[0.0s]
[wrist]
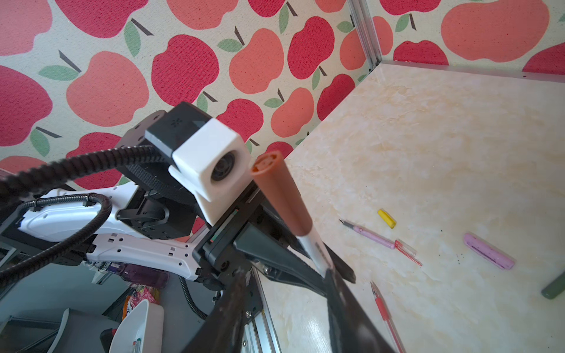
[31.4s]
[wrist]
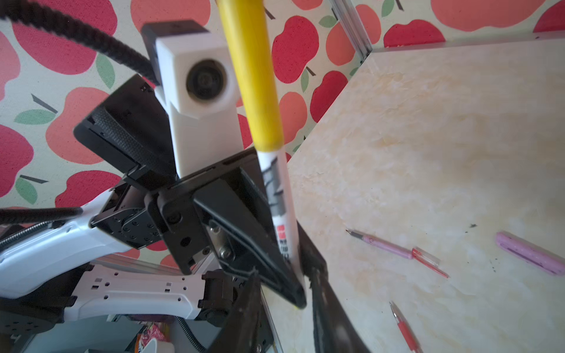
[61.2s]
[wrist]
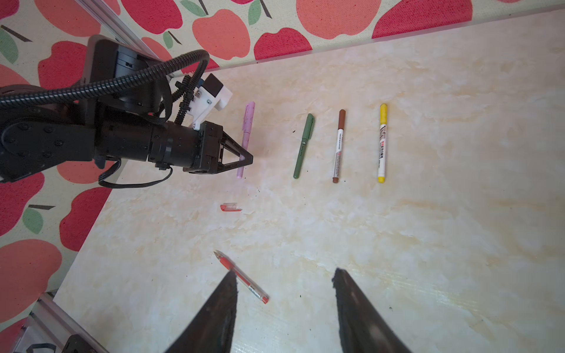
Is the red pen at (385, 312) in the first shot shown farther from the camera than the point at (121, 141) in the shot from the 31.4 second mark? yep
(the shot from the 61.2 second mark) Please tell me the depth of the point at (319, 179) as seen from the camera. 368 millimeters
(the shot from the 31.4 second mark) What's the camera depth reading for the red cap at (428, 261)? 301 millimeters
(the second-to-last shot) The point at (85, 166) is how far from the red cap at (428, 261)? 767 millimeters
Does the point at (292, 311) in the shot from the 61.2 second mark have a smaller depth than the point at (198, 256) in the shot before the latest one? nope
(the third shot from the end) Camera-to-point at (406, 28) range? 580 millimeters
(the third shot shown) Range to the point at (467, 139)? 304 millimeters
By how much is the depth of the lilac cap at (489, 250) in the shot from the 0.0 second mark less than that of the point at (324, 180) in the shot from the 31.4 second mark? 236 millimeters
